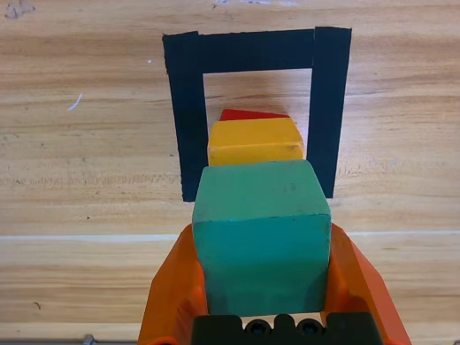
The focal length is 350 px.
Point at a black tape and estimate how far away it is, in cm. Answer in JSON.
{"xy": [321, 49], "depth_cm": 19.1}
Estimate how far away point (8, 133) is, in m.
0.221
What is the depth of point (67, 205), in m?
0.246
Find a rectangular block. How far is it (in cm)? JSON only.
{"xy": [262, 214], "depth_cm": 10.6}
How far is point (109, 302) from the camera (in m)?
0.292
